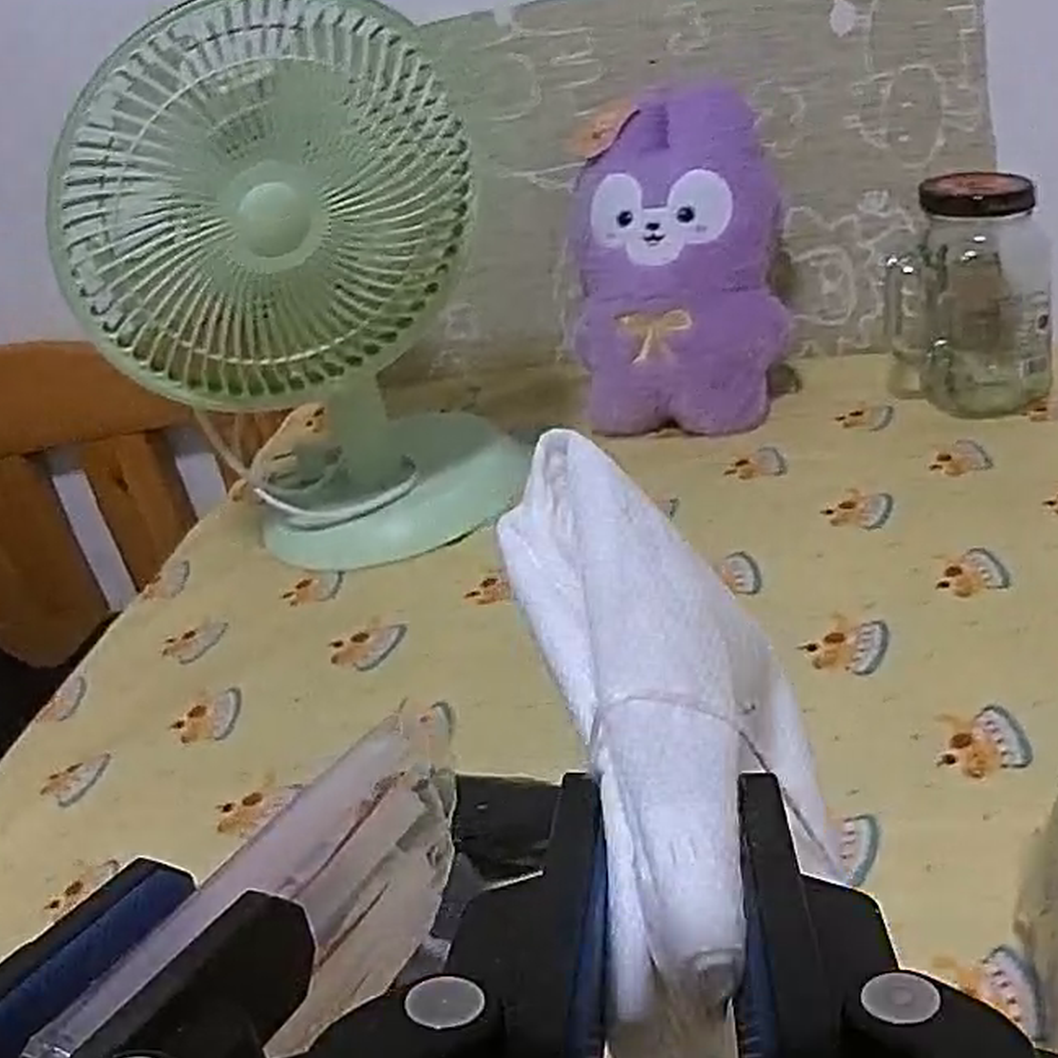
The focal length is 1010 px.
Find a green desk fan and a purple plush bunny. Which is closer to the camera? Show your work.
Green desk fan: at (258, 193), depth ≈ 40.5 cm
Purple plush bunny: at (674, 214), depth ≈ 58.8 cm
Depths: 40.5 < 58.8
Closer to the camera: green desk fan
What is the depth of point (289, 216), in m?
0.414
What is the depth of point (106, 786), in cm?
41.3
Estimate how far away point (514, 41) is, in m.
0.616
